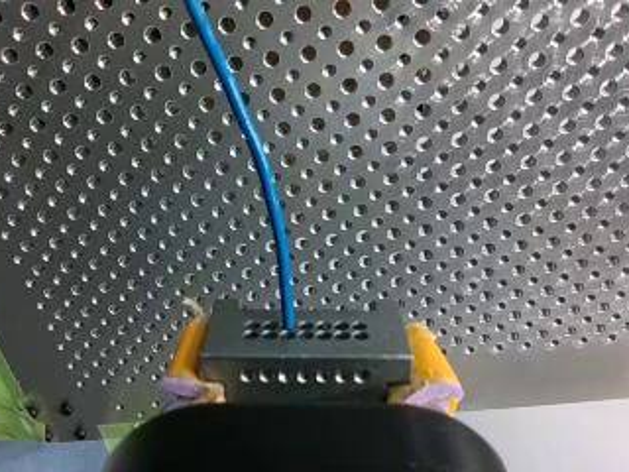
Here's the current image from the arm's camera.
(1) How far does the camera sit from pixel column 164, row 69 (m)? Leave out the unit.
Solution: 0.328
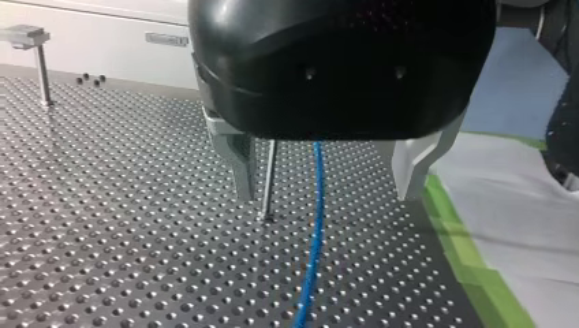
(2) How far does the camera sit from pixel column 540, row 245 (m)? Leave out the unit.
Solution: 0.501
